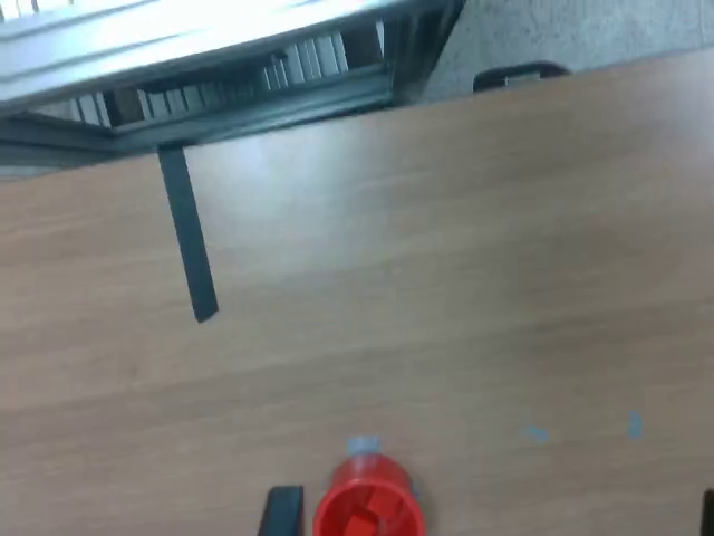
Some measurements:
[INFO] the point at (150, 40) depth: 55 centimetres
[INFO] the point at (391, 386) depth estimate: 64 centimetres
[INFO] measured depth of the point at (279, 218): 62 centimetres
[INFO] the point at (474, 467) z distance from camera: 65 centimetres
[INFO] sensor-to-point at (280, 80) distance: 119 centimetres
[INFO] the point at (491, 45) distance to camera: 127 centimetres
